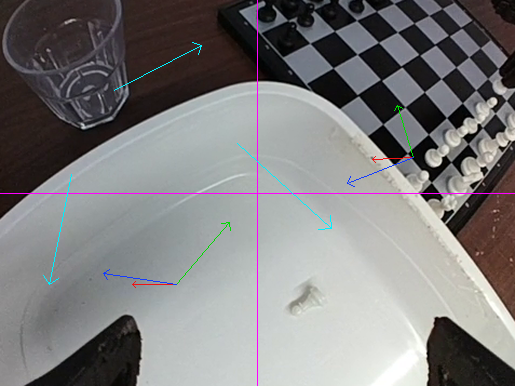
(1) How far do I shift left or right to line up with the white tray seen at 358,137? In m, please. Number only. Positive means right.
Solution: 0.042
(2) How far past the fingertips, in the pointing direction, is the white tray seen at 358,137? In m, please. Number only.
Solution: 0.130
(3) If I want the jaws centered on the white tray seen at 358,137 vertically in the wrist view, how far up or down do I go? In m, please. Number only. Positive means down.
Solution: -0.009
